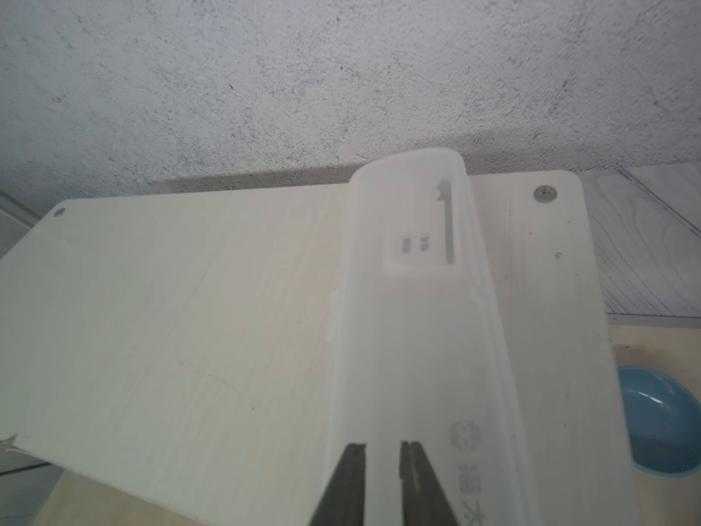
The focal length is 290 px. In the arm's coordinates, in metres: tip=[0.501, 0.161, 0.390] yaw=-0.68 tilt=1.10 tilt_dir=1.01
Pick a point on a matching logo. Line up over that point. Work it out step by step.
Matching logo: pixel (464, 432)
Where the gripper would land: (394, 453)
Gap right in the image ≈ 0.025 m
Gap up in the image ≈ 0.005 m
Image right, in the arm's axes = (cos(yaw), sin(yaw)) = (cos(-0.68), sin(-0.68)) = (0.778, -0.629)
Image up, in the arm's axes = (-sin(yaw), cos(yaw)) = (0.629, 0.778)
Move = gap right × image right + gap up × image up = 0.025 × (0.778, -0.629) + 0.005 × (0.629, 0.778) = (0.023, -0.012) m
New position = tip + move = (0.501, 0.161) + (0.023, -0.012) = (0.524, 0.149) m
Length of the move = √(0.023² + (-0.012)²) = 0.026 m
Lined up already (within 0.02 m)? 0.026 ≥ 0.02, so no
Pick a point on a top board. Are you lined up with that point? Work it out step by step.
Top board: pixel (195, 296)
Where the gripper would land: (394, 453)
Gap right in the image ≈ -0.132 m
Gap up in the image ≈ 0.087 m
Image right, in the arm's axes = (cos(yaw), sin(yaw)) = (cos(-0.68), sin(-0.68)) = (0.778, -0.629)
Image up, in the arm's axes = (-sin(yaw), cos(yaw)) = (0.629, 0.778)
Move = gap right × image right + gap up × image up = -0.132 × (0.778, -0.629) + 0.087 × (0.629, 0.778) = (-0.048, 0.151) m
New position = tip + move = (0.501, 0.161) + (-0.048, 0.151) = (0.453, 0.312) m
Length of the move = √((-0.048)² + 0.151²) = 0.158 m
Lined up (within 0.02 m)? 0.158 ≥ 0.02, so no
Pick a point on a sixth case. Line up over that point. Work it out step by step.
Sixth case: pixel (414, 318)
Where the gripper would land: (394, 453)
Gap right in the image ≈ 0.010 m
Gap up in the image ≈ 0.048 m
Image right, in the arm's axes = (cos(yaw), sin(yaw)) = (cos(-0.68), sin(-0.68)) = (0.778, -0.629)
Image up, in the arm's axes = (-sin(yaw), cos(yaw)) = (0.629, 0.778)
Move = gap right × image right + gap up × image up = 0.010 × (0.778, -0.629) + 0.048 × (0.629, 0.778) = (0.038, 0.031) m
New position = tip + move = (0.501, 0.161) + (0.038, 0.031) = (0.539, 0.192) m
Length of the move = √(0.038² + 0.031²) = 0.049 m
Lined up already (within 0.02 m)? 0.049 ≥ 0.02, so no
